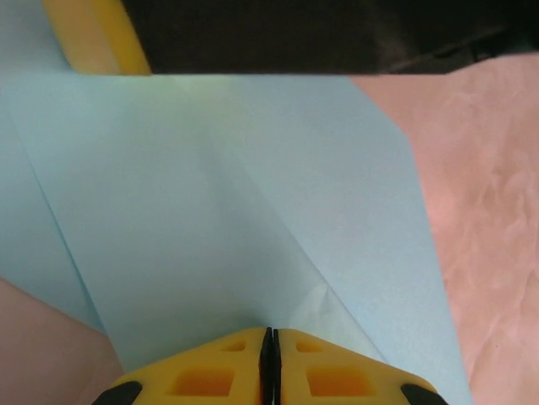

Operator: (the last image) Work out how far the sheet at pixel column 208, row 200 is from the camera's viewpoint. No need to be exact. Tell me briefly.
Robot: Estimated at 9 centimeters.
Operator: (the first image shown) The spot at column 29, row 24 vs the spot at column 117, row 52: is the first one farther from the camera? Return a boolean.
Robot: true
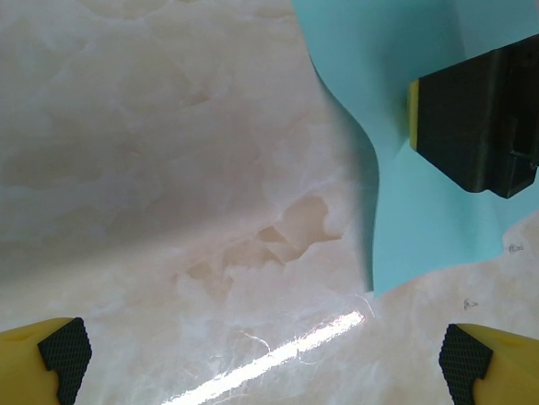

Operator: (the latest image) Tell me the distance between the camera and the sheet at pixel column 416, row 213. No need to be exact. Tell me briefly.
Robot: Approximately 21 centimeters.
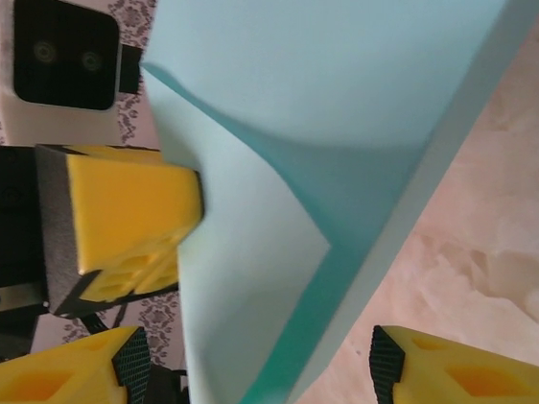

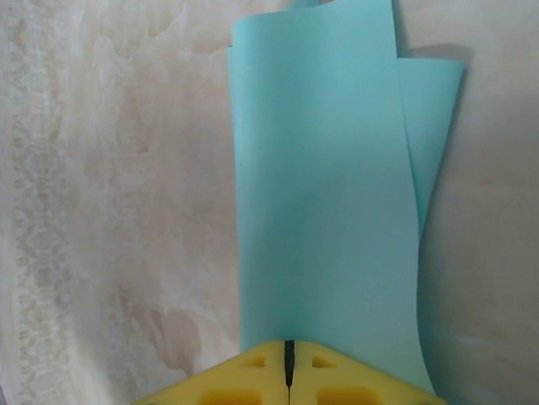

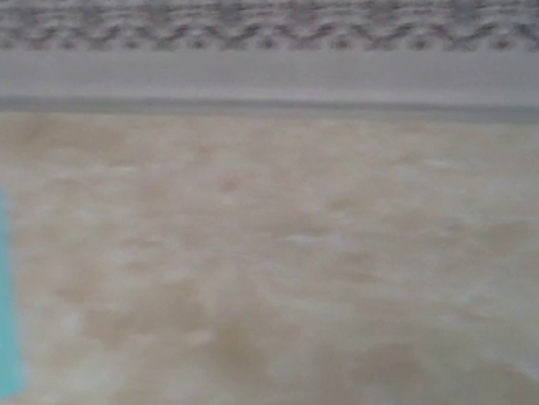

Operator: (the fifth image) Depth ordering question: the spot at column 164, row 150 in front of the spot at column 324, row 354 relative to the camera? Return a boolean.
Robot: false
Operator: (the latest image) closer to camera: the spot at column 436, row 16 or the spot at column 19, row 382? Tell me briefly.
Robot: The spot at column 19, row 382 is closer.
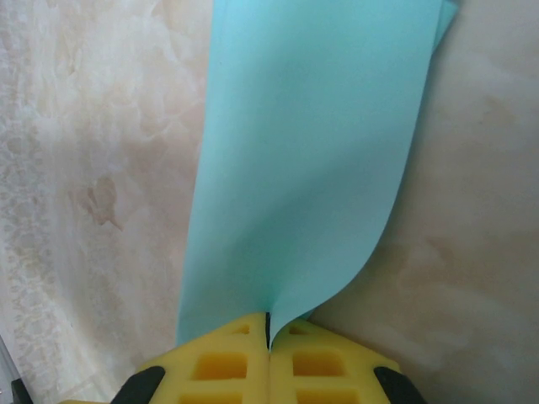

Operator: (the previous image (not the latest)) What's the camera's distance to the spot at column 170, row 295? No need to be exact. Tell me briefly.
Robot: 39 centimeters.
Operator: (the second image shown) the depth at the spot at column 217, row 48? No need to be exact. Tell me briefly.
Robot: That's 16 centimeters.
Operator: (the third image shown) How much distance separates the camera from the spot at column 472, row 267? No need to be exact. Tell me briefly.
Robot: Roughly 20 centimeters.
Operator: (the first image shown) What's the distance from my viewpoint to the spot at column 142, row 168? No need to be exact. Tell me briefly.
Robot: 9 centimeters or so.
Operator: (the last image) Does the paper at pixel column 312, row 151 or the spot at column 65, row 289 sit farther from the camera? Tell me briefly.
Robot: The spot at column 65, row 289, it's more distant.
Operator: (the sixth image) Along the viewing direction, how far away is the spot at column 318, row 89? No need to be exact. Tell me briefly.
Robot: Looks like 7 centimeters.
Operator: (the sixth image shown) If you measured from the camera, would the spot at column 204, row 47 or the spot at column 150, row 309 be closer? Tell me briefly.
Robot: That's the spot at column 204, row 47.
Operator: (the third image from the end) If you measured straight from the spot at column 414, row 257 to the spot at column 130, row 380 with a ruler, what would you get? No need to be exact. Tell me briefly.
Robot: My estimate is 16 centimeters.
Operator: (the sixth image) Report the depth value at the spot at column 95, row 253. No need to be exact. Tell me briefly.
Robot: Around 19 centimeters.
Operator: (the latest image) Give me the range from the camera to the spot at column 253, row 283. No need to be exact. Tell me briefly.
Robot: I'd say 9 centimeters.
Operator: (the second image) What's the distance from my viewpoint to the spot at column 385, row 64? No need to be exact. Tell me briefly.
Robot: Approximately 20 centimeters.
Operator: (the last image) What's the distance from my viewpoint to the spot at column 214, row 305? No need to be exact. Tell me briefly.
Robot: Depth: 10 centimeters.
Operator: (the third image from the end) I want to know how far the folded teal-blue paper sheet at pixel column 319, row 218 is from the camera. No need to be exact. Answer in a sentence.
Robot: The folded teal-blue paper sheet at pixel column 319, row 218 sits about 9 centimeters away.
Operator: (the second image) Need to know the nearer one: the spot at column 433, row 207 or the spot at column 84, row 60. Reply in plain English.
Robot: The spot at column 84, row 60, by the look of it.
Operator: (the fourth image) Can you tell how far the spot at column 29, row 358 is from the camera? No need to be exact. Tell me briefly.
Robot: Roughly 39 centimeters.
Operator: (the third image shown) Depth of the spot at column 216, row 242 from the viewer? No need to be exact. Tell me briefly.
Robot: Roughly 10 centimeters.
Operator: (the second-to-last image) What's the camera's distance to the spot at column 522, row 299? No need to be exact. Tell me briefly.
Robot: About 37 centimeters from the camera.
